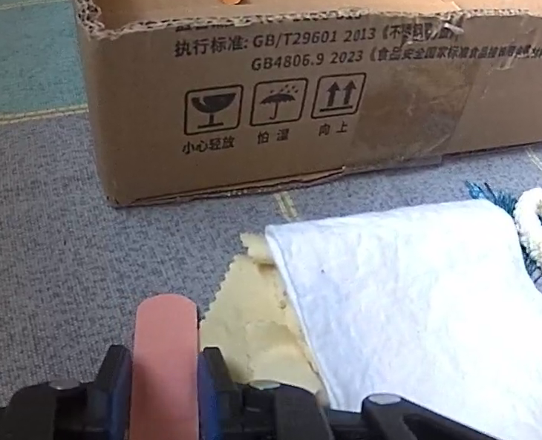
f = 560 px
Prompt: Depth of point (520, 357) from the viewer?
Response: Approx. 0.166 m.

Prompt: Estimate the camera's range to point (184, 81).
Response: Approx. 0.170 m.

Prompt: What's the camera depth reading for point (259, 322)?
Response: Approx. 0.181 m.

